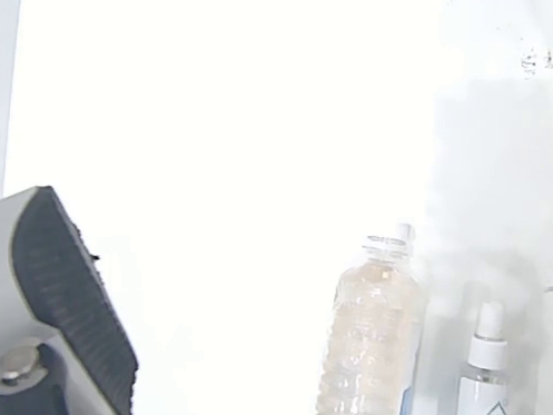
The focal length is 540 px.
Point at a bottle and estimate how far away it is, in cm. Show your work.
Location: (364, 396)
Edges: (328, 347), (414, 362)
Size in pixels = sqrt((414 - 328)**2 + (362 - 347)**2) = 87 px
Real size ~ 6.0 cm
Depth = focal length * real size / size in pixels = 540 * 6.0 / 87 = 37.2 cm
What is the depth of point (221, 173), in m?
0.409
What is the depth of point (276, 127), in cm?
40.6
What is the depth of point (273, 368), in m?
0.403
